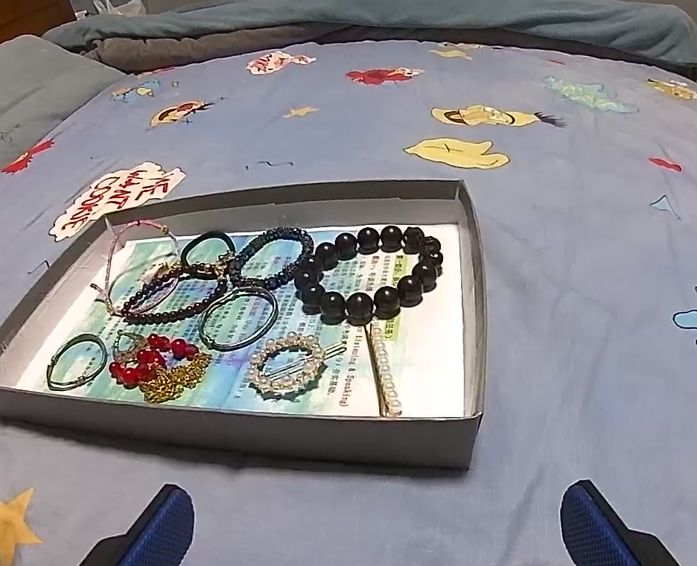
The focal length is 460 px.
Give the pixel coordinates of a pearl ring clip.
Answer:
(291, 360)

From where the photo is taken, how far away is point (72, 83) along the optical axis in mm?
954

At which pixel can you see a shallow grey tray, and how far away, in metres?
(245, 436), 0.172 metres

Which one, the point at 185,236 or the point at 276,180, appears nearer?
the point at 185,236

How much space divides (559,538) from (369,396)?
104mm

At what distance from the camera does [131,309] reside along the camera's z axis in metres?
0.29

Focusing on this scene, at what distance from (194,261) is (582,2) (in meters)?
1.14

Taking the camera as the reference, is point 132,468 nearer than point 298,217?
Yes

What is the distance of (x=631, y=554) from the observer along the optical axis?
0.06 metres

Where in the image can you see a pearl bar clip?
(384, 371)

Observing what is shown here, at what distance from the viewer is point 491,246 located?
28.4 centimetres

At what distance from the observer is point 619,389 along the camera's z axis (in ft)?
0.61

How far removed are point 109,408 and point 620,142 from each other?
538 mm

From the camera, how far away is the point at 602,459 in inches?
6.19

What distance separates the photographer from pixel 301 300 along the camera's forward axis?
258 millimetres

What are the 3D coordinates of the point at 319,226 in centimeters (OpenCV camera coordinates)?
(-2.1, -4.1, 32.8)

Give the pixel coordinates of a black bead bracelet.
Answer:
(371, 274)

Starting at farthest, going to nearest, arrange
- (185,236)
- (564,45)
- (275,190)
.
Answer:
(564,45) > (185,236) > (275,190)

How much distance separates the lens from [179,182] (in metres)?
0.46

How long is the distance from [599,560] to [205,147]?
1.841ft

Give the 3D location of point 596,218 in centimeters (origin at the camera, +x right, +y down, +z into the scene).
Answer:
(18.4, -5.5, 30.8)

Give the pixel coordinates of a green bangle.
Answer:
[77,361]

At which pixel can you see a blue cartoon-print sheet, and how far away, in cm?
[640,248], 27.4 cm
